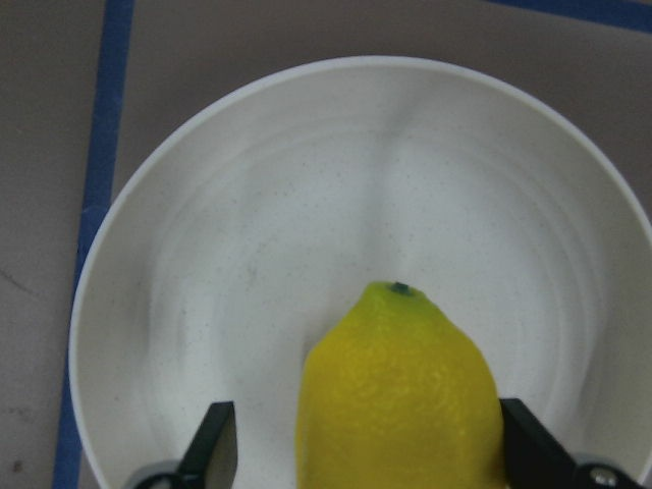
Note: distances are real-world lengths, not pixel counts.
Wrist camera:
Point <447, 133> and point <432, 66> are 1.0 inches apart.
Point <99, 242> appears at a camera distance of 5.7 inches.
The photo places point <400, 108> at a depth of 6.2 inches.
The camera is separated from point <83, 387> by 6.0 inches.
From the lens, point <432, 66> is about 5.7 inches away.
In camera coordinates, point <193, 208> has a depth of 6.5 inches.
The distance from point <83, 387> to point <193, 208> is 2.7 inches.
